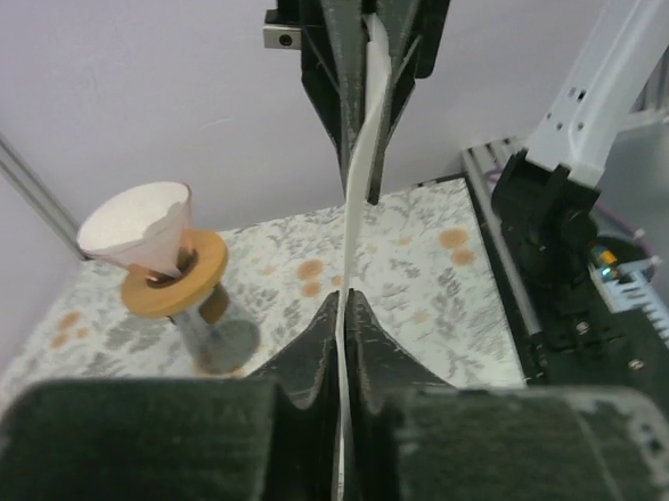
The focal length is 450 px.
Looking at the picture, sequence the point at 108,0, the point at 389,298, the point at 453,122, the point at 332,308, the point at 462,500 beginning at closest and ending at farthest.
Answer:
the point at 462,500 → the point at 332,308 → the point at 389,298 → the point at 108,0 → the point at 453,122

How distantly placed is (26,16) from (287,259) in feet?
1.603

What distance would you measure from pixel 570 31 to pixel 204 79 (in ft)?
1.762

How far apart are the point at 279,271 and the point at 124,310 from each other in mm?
254

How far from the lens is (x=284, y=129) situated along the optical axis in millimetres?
721

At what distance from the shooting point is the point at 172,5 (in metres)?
0.607

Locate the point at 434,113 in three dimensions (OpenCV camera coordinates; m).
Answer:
(0.159, -0.218, 0.699)

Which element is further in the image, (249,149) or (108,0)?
(249,149)

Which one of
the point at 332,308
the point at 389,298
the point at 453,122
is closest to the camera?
the point at 332,308

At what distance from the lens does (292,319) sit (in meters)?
0.573

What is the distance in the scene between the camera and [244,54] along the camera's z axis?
646mm

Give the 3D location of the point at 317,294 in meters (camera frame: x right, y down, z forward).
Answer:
(-0.022, 0.058, 0.594)

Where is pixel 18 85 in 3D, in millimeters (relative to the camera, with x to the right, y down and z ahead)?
(-476, -249, 682)

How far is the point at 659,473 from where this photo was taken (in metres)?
0.029

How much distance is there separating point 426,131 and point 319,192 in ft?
0.700

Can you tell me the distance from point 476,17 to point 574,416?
2.265 feet

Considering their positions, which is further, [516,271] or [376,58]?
[516,271]

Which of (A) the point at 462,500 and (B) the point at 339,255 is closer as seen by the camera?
(A) the point at 462,500

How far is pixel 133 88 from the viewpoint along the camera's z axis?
0.683 meters

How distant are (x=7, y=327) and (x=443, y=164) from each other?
74.6 centimetres

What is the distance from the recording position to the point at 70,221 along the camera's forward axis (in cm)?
84.2

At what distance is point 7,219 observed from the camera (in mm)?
742

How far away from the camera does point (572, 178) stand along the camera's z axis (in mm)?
379
